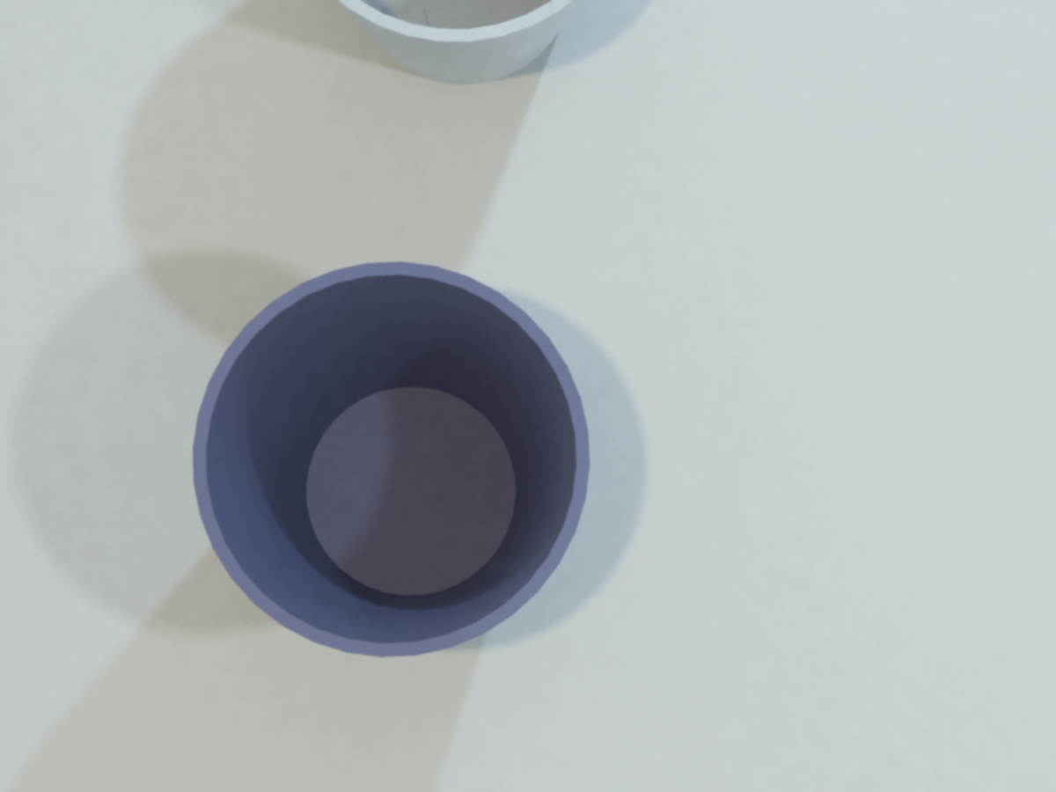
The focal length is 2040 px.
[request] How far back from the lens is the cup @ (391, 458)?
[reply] around 21.4 inches
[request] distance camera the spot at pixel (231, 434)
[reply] around 18.5 inches
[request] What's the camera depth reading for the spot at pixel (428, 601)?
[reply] around 20.5 inches
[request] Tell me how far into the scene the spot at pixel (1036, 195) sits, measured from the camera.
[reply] around 22.0 inches
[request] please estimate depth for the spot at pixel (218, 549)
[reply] around 17.7 inches
